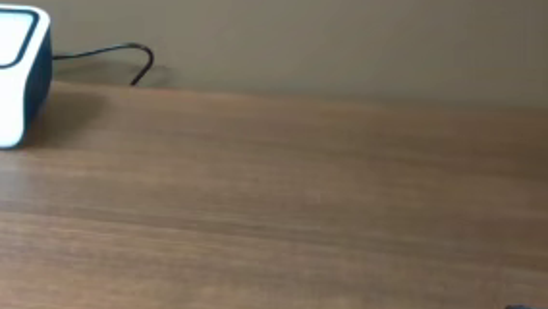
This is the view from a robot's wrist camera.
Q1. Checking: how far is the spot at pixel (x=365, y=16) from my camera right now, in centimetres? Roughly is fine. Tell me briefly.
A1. The estimated depth of the spot at pixel (x=365, y=16) from the camera is 61cm.

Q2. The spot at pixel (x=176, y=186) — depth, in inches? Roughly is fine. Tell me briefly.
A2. From the viewpoint of this photo, the spot at pixel (x=176, y=186) is 19in away.

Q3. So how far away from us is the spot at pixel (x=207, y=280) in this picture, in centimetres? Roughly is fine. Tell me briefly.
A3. From the viewpoint of this photo, the spot at pixel (x=207, y=280) is 39cm away.

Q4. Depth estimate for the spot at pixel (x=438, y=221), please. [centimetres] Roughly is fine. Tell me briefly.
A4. Along the camera's viewing axis, the spot at pixel (x=438, y=221) is 46cm out.

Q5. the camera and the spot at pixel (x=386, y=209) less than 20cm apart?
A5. No

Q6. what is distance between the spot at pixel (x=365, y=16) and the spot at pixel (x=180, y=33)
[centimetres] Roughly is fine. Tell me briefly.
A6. The spot at pixel (x=365, y=16) and the spot at pixel (x=180, y=33) sit about 18cm from each other.

